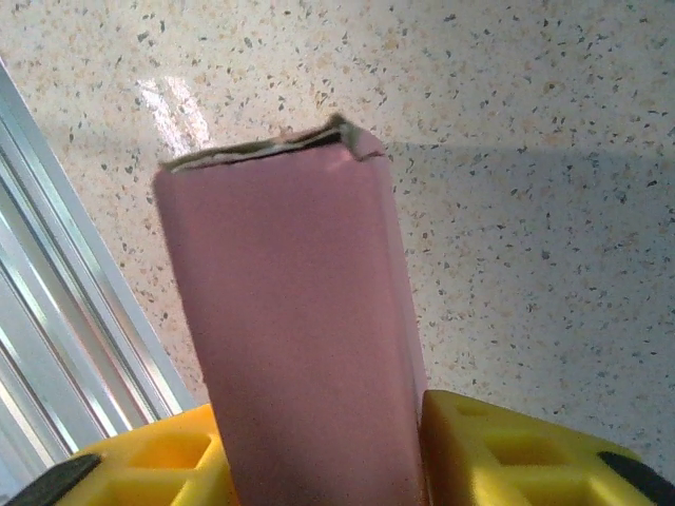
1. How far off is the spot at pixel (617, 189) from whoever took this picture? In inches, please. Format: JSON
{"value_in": 6.5}
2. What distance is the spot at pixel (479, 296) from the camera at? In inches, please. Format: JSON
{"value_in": 7.3}
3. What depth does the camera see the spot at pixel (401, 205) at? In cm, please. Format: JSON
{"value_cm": 18.0}
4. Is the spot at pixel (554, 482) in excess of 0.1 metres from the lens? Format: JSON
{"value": false}
